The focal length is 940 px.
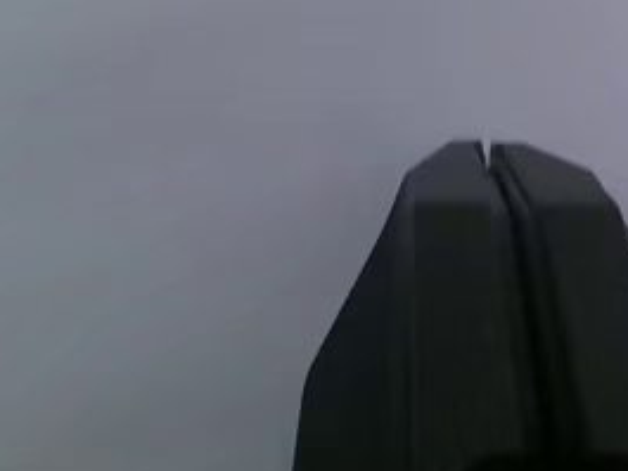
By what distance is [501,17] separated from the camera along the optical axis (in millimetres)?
103

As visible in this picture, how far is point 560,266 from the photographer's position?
6.9 cm

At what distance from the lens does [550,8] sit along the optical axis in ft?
0.347

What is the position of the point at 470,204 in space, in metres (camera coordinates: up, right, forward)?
(0.003, 0.013, 0.078)

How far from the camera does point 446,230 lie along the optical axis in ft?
0.245

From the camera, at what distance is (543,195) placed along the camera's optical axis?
2.96 inches

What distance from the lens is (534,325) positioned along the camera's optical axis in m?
0.068

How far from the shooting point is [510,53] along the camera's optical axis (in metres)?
0.104

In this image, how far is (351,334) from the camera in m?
0.070

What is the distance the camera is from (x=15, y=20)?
0.296ft
